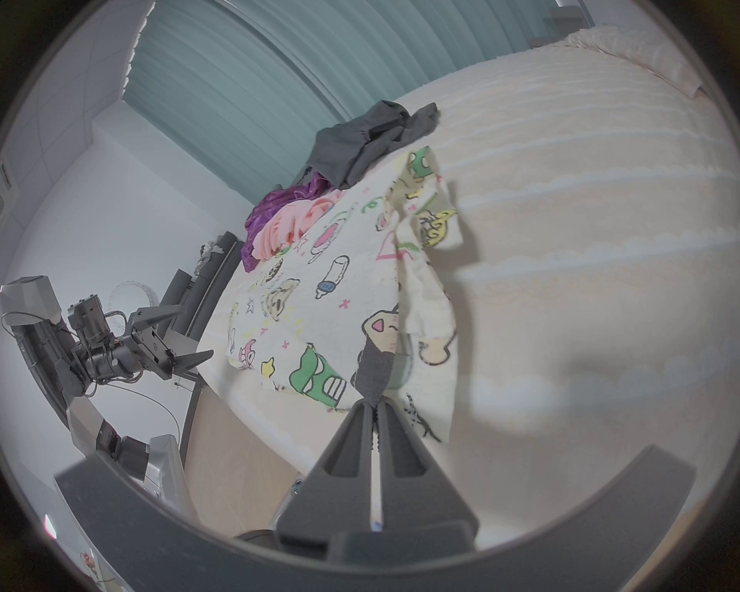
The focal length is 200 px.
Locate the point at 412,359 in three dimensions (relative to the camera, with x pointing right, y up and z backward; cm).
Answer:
(2.0, -3.0, -9.2)

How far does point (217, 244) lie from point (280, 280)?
2305 millimetres

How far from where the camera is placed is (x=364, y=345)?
0.093 metres

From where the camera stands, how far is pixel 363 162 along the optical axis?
1.092 ft

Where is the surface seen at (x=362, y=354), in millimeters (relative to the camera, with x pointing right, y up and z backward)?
(-3, -28, -93)

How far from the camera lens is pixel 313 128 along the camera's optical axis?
1.274 m

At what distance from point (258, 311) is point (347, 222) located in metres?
0.130

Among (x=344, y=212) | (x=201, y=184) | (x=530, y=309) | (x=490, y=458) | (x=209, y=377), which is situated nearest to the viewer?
(x=490, y=458)

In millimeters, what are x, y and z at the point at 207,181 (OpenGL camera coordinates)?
(-1783, 1264, -1622)

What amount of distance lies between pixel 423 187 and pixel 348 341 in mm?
118

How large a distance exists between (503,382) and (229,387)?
363 mm

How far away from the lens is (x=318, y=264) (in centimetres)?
16.0

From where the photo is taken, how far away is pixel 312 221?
27.3cm

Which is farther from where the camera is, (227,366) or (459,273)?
(227,366)

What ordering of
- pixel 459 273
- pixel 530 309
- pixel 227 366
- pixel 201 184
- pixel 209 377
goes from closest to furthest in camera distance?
pixel 530 309, pixel 459 273, pixel 227 366, pixel 209 377, pixel 201 184

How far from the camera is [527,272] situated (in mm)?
98

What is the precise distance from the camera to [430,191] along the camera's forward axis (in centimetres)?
12.3

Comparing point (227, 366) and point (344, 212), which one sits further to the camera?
point (227, 366)

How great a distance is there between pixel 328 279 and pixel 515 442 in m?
0.144

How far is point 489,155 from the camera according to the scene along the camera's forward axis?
0.167 metres

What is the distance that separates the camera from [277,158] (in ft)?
5.081

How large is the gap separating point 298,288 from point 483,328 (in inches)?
5.36

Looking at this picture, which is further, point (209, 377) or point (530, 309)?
point (209, 377)
